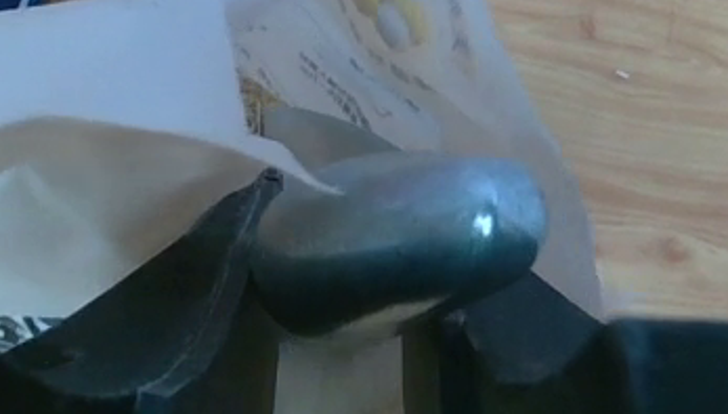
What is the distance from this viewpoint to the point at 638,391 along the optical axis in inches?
1.48

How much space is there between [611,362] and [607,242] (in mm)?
290

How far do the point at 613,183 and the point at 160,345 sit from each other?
26.4 cm

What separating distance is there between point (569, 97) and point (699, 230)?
6.3 cm

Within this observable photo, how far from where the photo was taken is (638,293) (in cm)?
31.9

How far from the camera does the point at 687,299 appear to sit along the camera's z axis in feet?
1.042

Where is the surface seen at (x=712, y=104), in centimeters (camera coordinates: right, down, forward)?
(12.3, -3.7, 32.0)

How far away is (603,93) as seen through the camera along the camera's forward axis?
32.2 centimetres

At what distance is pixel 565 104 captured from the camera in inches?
12.70

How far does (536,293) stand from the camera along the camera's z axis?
0.308 feet

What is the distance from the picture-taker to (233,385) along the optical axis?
3.59 inches

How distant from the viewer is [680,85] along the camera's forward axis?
32.1 cm

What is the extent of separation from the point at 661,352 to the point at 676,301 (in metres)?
0.297

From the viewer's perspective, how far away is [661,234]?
0.319 meters

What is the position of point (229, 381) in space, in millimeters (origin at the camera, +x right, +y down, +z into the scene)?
(-13, 17, 89)

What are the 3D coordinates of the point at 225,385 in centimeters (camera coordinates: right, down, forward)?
(-1.3, 1.7, 8.8)
